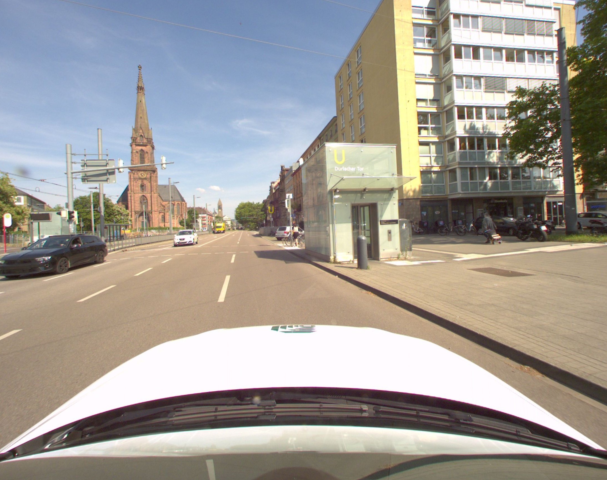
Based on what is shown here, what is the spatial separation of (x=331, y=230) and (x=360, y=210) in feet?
5.64

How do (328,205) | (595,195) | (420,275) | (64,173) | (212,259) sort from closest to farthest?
(420,275)
(328,205)
(212,259)
(64,173)
(595,195)

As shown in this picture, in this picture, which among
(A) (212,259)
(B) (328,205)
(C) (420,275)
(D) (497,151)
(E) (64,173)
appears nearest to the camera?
(C) (420,275)

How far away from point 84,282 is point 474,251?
14134 mm

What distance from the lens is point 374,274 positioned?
7.40m

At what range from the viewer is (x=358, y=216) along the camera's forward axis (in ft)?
34.0

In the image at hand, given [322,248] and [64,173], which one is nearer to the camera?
[322,248]

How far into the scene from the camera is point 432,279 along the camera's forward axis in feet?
21.8

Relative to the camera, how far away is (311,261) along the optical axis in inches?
410

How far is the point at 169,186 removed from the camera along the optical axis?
38.0 m

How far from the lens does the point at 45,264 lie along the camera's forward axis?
9504 millimetres

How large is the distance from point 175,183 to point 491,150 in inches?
1499

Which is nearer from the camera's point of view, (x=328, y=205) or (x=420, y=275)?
(x=420, y=275)

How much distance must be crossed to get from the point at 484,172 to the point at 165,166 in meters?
26.5

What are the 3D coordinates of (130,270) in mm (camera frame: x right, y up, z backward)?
(-6576, -1118, -10000)

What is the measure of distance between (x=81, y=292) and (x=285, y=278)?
5070mm

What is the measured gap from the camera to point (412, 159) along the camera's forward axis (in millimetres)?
24577

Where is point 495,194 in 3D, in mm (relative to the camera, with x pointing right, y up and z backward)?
(17139, 4019, -24997)

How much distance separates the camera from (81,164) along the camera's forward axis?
634 inches

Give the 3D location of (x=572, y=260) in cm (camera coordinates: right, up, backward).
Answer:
(792, -56, -849)

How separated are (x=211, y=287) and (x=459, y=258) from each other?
8.57 meters

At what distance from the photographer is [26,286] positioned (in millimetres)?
7742

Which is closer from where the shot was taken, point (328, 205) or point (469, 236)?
point (328, 205)
